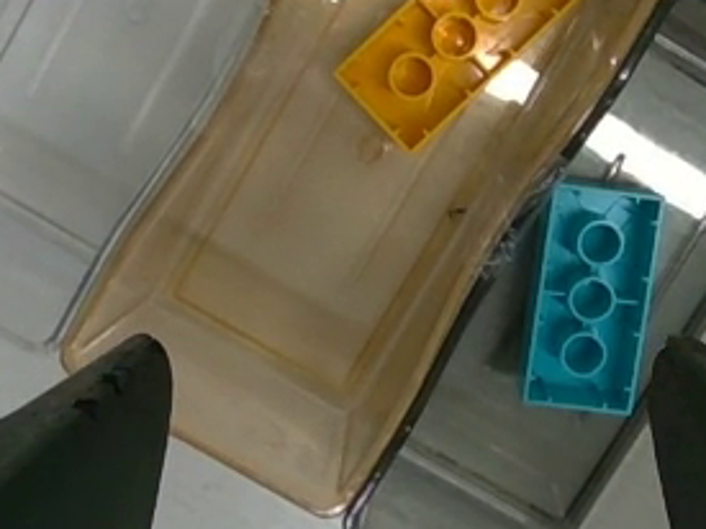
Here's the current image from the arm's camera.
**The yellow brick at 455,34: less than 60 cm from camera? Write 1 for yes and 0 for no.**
1

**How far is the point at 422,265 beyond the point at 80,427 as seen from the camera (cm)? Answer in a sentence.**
Subtracting the depth of the point at 80,427 from that of the point at 422,265 gives 19.3 cm.

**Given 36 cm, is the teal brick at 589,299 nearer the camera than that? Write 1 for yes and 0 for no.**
1

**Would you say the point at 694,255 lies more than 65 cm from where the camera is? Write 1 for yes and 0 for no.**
0

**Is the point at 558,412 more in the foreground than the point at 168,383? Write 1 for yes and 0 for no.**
0

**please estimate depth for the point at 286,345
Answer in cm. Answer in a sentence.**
The distance between the lens and the point at 286,345 is 31.3 cm.

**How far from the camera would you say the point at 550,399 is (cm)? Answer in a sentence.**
The range from the camera to the point at 550,399 is 28.4 cm.

